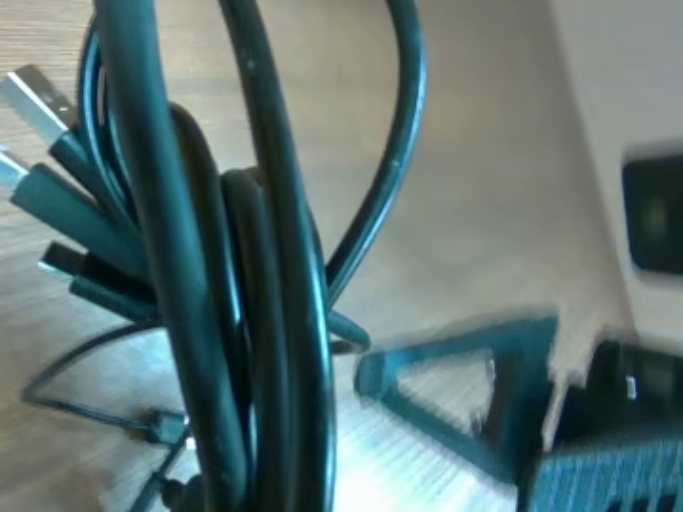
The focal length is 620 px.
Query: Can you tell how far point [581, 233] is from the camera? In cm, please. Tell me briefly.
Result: Measured from the camera, point [581, 233] is 70.0 cm away.
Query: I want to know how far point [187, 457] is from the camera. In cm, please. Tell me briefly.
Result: In this image, the depth of point [187, 457] is roughly 25.2 cm.
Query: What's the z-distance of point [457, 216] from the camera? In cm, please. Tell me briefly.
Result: From the lens, point [457, 216] is about 48.5 cm away.
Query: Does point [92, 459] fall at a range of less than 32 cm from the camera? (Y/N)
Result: Y
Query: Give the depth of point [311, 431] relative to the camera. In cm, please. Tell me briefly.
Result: Point [311, 431] appears at a camera distance of 6.7 cm.
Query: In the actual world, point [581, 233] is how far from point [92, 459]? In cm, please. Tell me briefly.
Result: The distance separating point [581, 233] and point [92, 459] is roughly 60.1 cm.
